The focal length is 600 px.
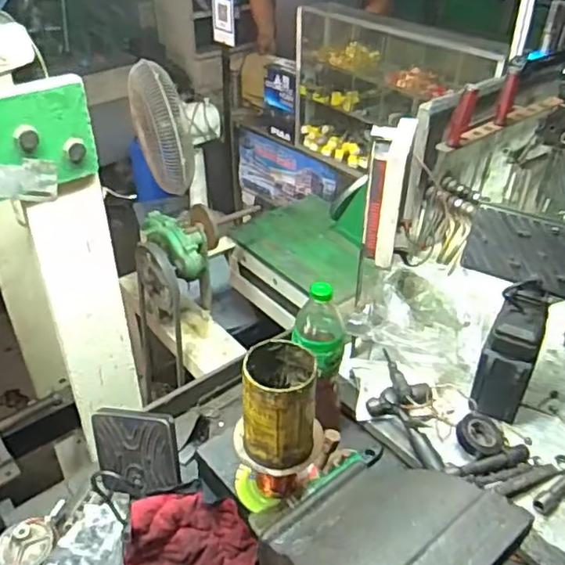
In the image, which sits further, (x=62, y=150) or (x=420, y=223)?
(x=420, y=223)

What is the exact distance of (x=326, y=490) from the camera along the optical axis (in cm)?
65.9

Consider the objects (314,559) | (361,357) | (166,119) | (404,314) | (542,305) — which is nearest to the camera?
(314,559)

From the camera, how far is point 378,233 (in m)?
0.822

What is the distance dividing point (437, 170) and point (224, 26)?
45.97 inches

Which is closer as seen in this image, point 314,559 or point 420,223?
point 314,559

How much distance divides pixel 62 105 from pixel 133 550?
0.533m

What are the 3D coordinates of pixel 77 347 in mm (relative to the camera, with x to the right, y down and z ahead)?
(-316, 100, 921)

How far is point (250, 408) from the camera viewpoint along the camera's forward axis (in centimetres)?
60.1

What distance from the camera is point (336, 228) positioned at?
156.2 cm

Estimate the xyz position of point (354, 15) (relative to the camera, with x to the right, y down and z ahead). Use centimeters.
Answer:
(19.9, -74.5, 166.3)

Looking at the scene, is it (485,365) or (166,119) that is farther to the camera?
(166,119)

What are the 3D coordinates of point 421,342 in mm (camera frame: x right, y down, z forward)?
(222, 96, 954)

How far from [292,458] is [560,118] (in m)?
0.954

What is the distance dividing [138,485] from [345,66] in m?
1.252

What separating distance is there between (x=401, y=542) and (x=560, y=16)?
3.131ft

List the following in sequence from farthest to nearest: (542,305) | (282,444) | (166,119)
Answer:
(166,119), (542,305), (282,444)

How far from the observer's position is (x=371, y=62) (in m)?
1.574

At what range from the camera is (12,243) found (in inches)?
41.99

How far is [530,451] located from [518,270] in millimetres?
270

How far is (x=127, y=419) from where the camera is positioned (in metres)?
0.702

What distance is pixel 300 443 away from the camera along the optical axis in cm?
62.1

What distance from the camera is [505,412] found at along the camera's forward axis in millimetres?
922
